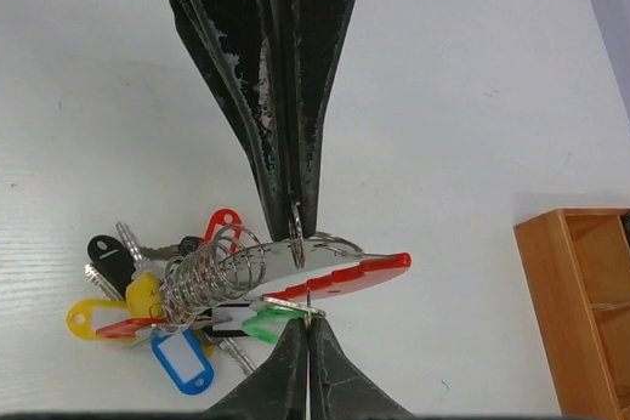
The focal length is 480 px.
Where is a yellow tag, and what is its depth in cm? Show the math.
Pixel: (143, 301)
Opposite edges: (140, 275), (145, 317)
Apparent size = √((145 − 140)² + (317 − 275)²) = 42 px
Physical size ≈ 2.2 cm
Depth = focal length × physical size ÷ apparent size = 480 × 2.2 ÷ 42 = 25.1 cm
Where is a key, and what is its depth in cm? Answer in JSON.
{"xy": [227, 345], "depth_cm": 29.0}
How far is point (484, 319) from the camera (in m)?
0.39
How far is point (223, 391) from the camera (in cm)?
28.3
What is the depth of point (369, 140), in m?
0.39
